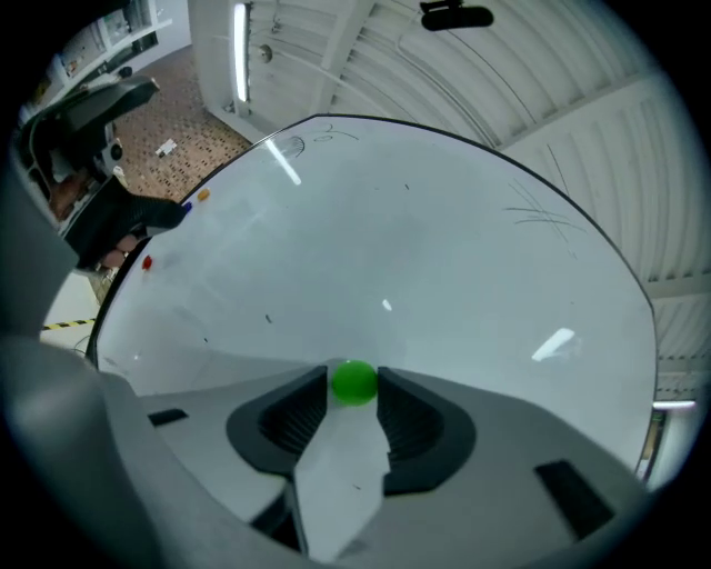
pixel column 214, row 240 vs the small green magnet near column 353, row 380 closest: small green magnet near column 353, row 380
